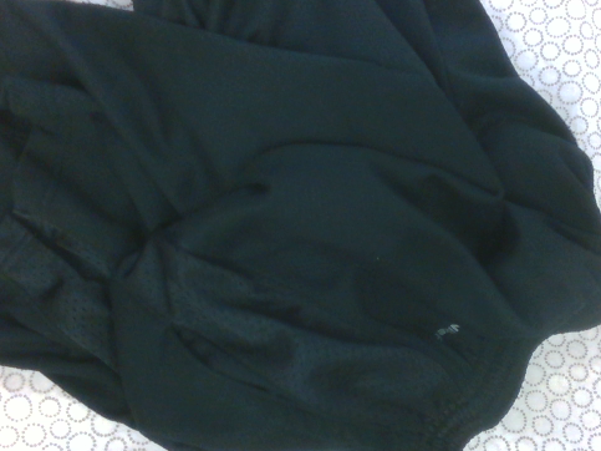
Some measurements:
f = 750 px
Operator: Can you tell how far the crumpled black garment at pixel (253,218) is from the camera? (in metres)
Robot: 0.439
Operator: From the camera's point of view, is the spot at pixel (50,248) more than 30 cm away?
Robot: yes
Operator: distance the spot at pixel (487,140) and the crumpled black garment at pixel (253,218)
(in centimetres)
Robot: 14.8
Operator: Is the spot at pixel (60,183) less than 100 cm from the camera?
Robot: yes
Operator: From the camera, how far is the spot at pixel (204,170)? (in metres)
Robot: 0.459
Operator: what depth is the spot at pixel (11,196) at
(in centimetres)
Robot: 47.4
